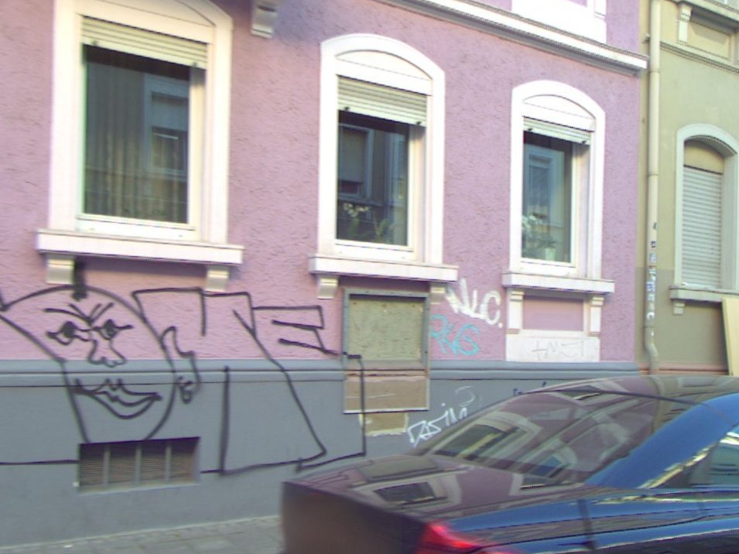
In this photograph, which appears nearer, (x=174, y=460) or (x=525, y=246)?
(x=174, y=460)

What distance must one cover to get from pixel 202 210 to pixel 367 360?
1.85 metres

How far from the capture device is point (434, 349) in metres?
6.95

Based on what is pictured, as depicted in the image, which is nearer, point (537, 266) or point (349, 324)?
point (349, 324)

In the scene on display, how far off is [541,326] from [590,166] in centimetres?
176

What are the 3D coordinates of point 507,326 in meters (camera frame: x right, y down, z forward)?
(1.34, 0.47, 7.45)

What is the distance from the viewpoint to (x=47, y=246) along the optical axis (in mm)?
5071

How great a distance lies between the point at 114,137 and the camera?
6166mm

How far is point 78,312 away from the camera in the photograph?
525cm

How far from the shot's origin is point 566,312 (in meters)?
7.91

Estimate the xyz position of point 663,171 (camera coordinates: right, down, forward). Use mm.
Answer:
(3331, -1135, 8839)

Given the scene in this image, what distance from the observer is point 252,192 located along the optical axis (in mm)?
6046

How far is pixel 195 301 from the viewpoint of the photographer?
5.77 metres

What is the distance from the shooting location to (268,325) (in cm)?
608

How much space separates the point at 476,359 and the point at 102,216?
11.8ft

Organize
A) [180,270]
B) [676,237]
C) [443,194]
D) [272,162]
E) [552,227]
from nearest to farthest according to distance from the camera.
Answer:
[180,270], [272,162], [443,194], [552,227], [676,237]

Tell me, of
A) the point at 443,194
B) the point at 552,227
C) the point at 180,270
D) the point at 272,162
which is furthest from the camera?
the point at 552,227

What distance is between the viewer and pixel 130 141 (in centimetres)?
628

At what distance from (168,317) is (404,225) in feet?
8.05

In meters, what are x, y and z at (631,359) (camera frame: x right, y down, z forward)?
(2.87, 0.88, 8.40)

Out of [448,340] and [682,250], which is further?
[682,250]

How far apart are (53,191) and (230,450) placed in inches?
86.6

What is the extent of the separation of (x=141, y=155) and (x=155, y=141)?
20cm
